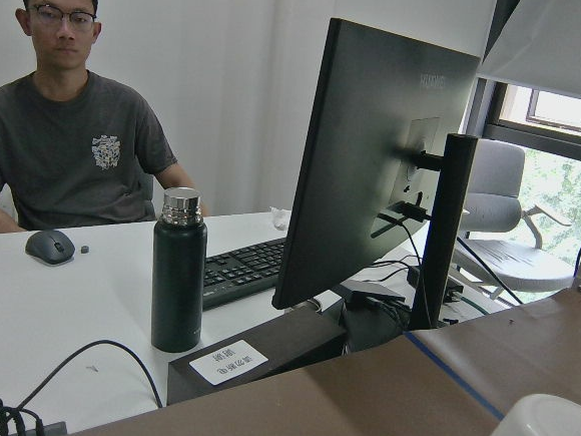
**Question:** how far away is the monitor located at (383, 163) from the camera in this shot
**Answer:** roughly 59.2 cm

**Question:** how far away is the operator located at (62, 145) from the camera in this shot
**Answer:** roughly 123.7 cm

**Question:** how far away is the black bottle located at (179, 271) from the camera in this shot
**Answer:** roughly 60.5 cm

**Question:** how far away is point (543, 379) from the camera in this shot
**Answer:** roughly 52.5 cm

